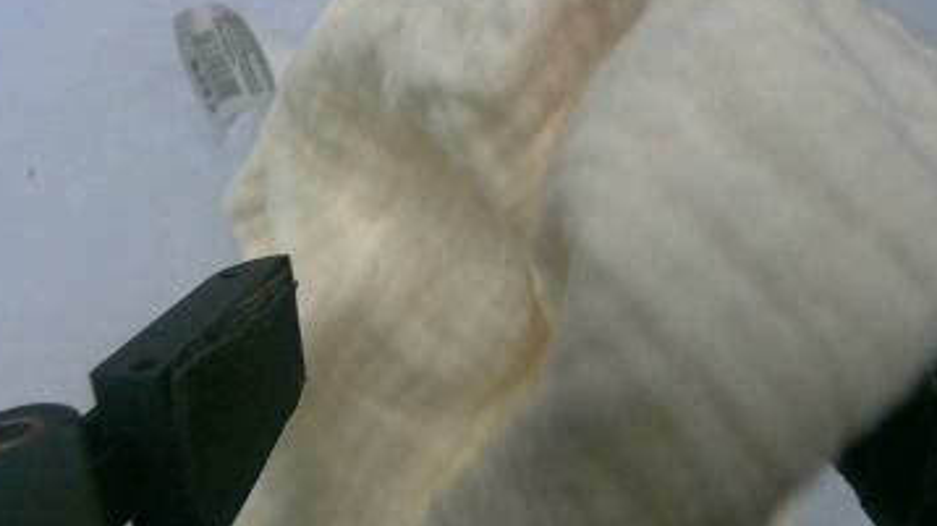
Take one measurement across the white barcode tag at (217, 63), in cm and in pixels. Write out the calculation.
Actual size ≈ 2.4 cm
Edge pixels: (190, 75), (263, 46)
Size in pixels = √((263 - 190)² + (75 - 46)²) = 79 px
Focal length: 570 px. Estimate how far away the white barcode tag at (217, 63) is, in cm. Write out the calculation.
Distance = focal length · actual size / size in pixels = 570 · 2.4 / 79 = 17.3 cm
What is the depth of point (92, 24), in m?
0.176
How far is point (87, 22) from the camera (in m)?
0.176
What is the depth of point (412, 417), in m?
0.153
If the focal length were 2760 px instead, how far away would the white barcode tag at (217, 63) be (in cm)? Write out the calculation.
Distance = focal length · actual size / size in pixels = 2760 · 2.4 / 79 = 83.8 cm
